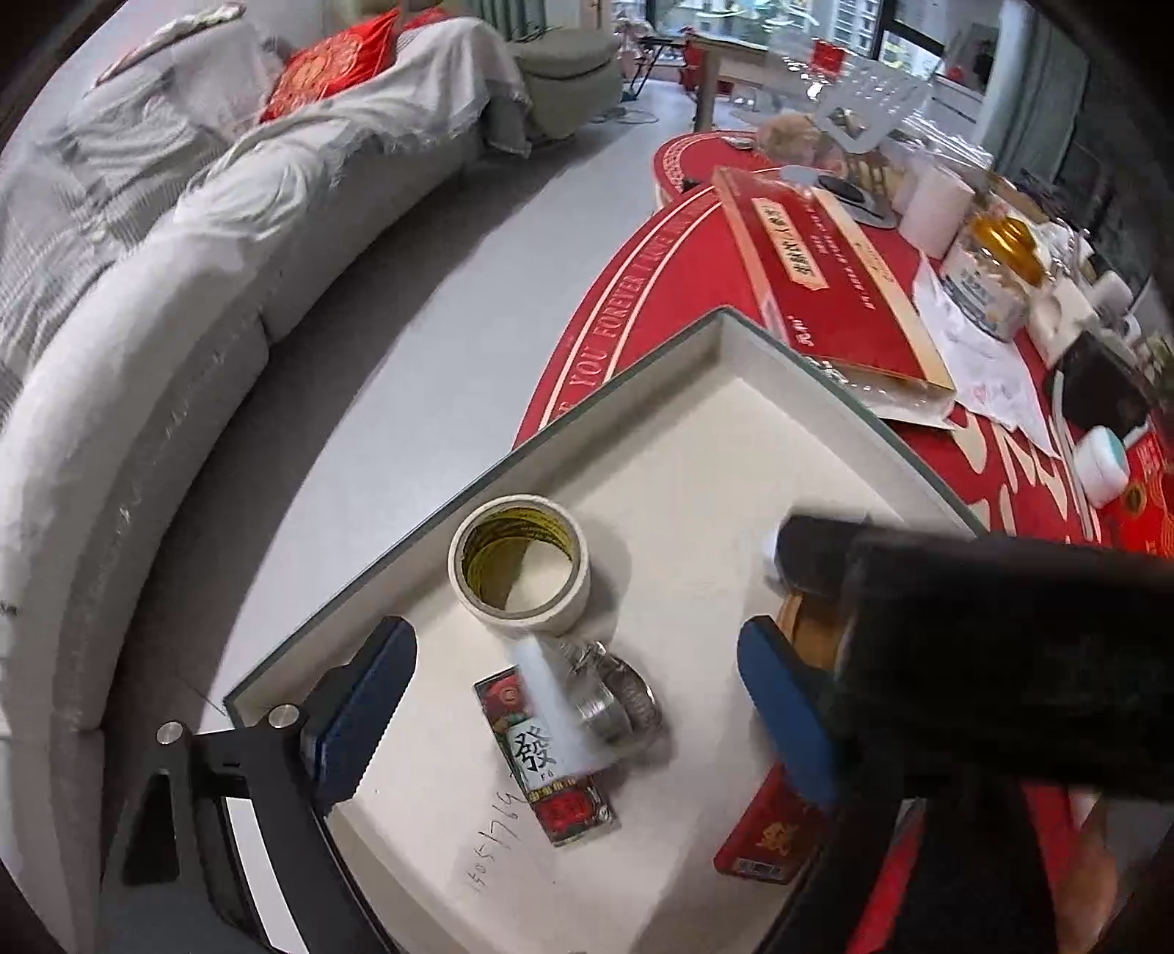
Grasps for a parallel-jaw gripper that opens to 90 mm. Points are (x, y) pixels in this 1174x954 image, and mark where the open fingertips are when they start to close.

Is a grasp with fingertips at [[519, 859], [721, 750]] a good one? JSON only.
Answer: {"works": false, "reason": "off_balance"}

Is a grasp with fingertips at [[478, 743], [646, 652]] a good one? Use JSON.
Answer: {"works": true}

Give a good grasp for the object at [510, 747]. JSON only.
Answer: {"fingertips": [[452, 677], [613, 579]]}

